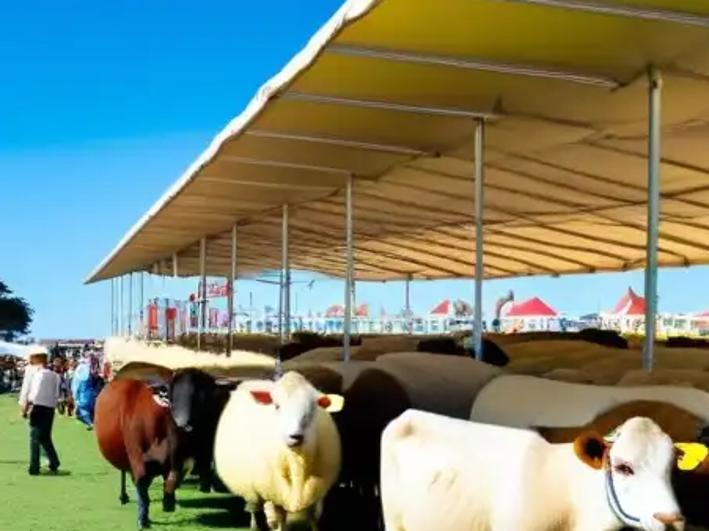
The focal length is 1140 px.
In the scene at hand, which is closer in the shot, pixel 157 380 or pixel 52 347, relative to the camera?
pixel 157 380

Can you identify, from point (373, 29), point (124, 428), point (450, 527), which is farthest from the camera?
point (124, 428)

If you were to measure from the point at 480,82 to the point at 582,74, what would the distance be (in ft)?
2.64

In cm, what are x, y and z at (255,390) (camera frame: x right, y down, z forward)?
(-87, 109, 982)

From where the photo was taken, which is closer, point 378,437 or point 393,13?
point 393,13

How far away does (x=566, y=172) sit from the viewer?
48.5 ft

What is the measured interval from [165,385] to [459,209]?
7.63 metres

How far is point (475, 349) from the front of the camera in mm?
12380

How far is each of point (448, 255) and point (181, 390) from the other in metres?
16.4

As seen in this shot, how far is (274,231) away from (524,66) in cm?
1439

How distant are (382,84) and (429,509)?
3.97 metres

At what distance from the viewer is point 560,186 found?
1586cm

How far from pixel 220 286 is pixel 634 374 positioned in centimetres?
2206

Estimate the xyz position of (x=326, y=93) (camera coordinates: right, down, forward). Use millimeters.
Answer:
(-241, -1389, 9433)

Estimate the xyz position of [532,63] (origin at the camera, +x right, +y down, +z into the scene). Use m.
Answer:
(1.35, -1.53, 9.00)

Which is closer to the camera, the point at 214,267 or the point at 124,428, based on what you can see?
the point at 124,428

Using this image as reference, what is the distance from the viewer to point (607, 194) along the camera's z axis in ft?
52.9

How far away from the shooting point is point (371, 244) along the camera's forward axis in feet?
83.9

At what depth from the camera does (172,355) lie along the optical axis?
61.8 ft

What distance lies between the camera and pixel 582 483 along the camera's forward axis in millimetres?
5820

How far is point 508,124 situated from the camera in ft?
38.0

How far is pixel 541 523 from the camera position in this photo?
5836 millimetres

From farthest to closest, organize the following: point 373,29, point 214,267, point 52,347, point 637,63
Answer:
point 52,347, point 214,267, point 637,63, point 373,29
